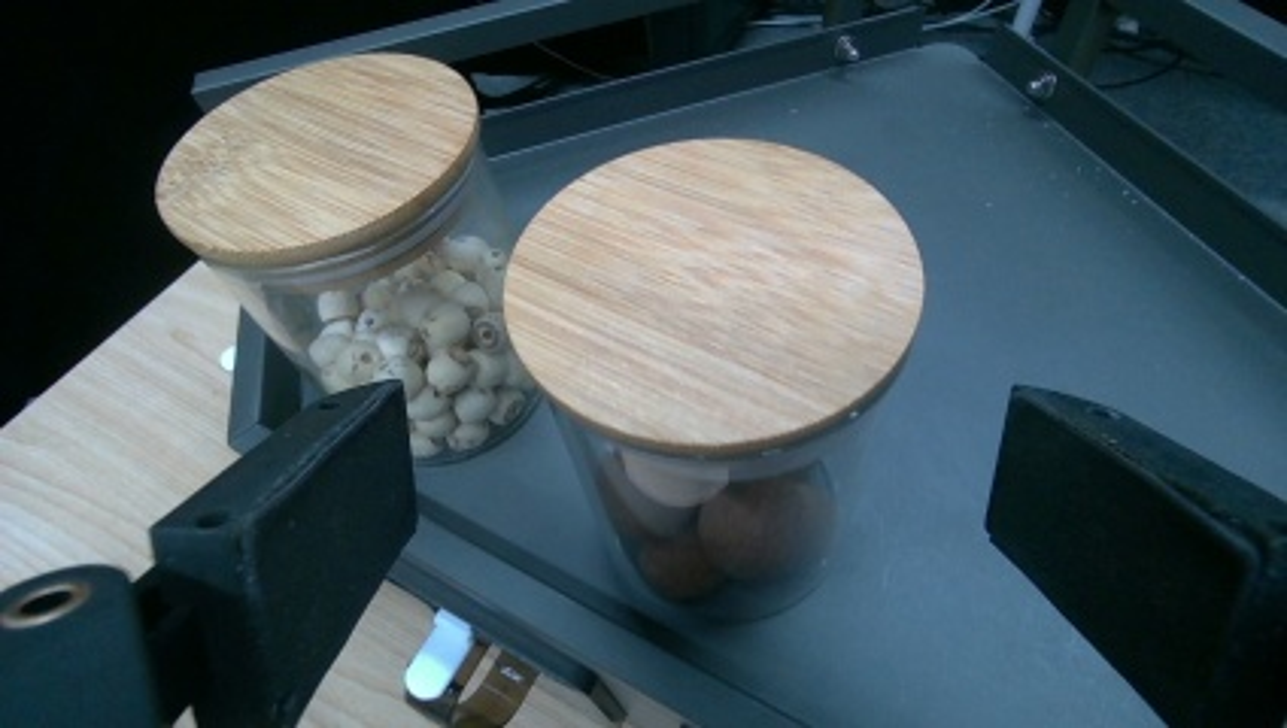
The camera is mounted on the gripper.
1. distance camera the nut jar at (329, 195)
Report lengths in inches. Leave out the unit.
4.9
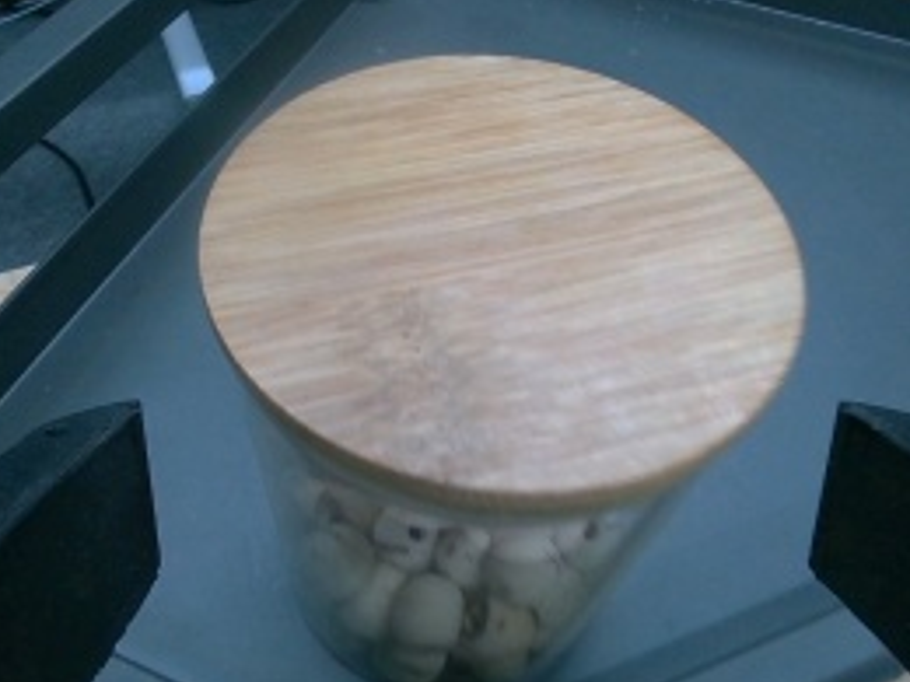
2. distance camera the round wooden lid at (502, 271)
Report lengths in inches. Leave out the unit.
3.3
